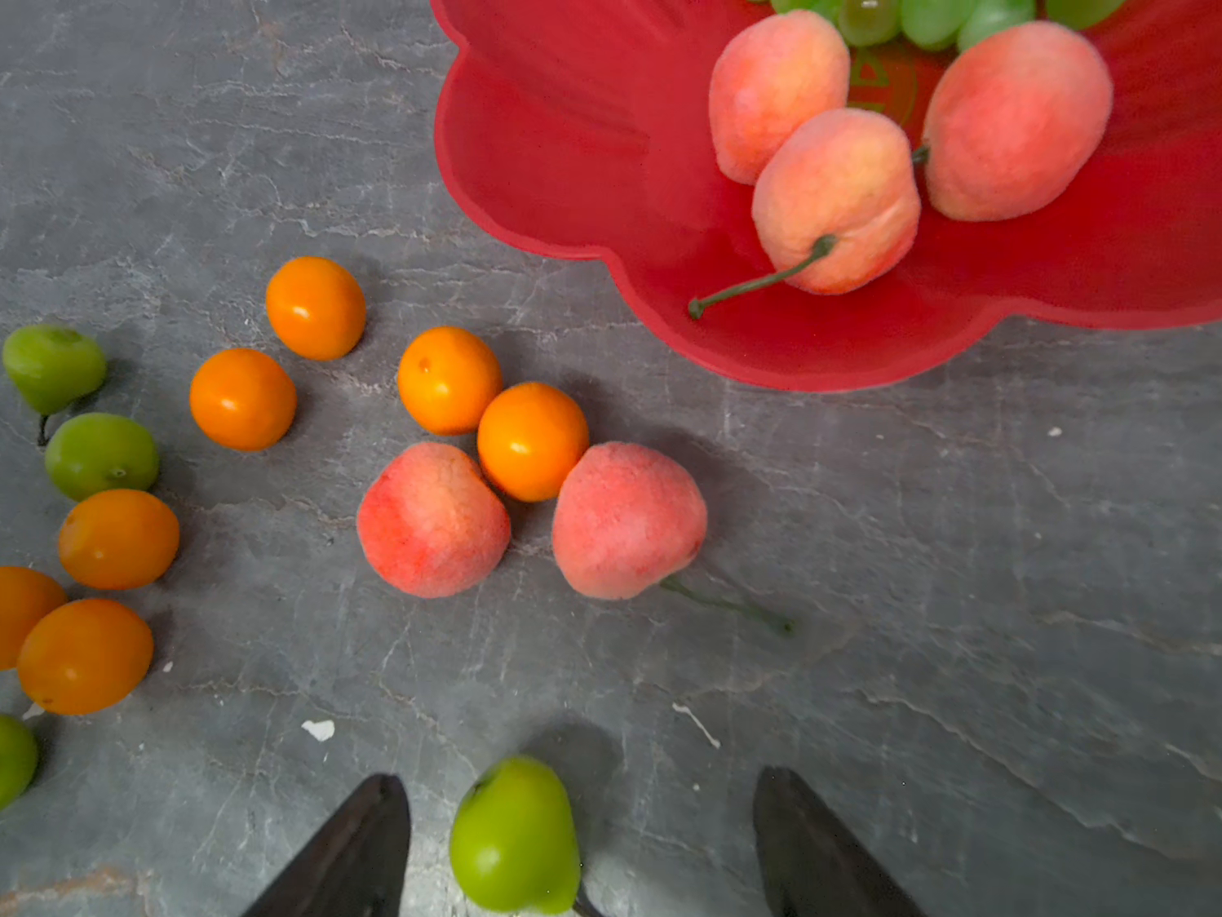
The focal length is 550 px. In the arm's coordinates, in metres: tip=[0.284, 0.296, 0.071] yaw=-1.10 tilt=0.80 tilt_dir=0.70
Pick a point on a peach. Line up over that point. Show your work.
Peach: at (429, 517)
Spot straight below the gripper: (632, 754)
Error right in the image ≈ -0.047 m
Error up in the image ≈ 0.055 m
Image right, in the arm's axes = (cos(yaw), sin(yaw)) = (cos(-1.10), sin(-1.10)) = (0.454, -0.891)
Image up, in the arm's axes = (-sin(yaw), cos(yaw)) = (0.891, 0.454)
Move = error right * image right + error up * image up = -0.047 * (0.454, -0.891) + 0.055 * (0.891, 0.454) = (0.028, 0.067) m
Goal = tip + move = (0.284, 0.296) + (0.028, 0.067) = (0.312, 0.363) m
Length of the move = sqrt(0.028^2 + 0.067^2) = 0.073 m
Lined up before the move (within 0.02 m)? 0.073 >= 0.02, so no
